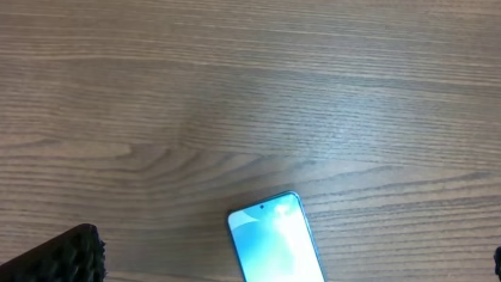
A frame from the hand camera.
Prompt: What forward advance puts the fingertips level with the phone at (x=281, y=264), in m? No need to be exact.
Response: 0.20

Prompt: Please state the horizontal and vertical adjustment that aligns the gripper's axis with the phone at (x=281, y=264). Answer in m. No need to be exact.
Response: 0.01 to the left; 0.23 down

